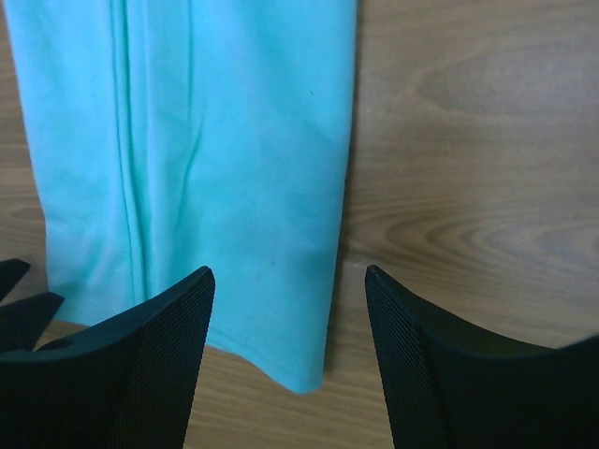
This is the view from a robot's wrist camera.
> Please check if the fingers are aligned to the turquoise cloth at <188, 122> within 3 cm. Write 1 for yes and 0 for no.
0
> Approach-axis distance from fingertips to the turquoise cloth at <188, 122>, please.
9.8 cm.
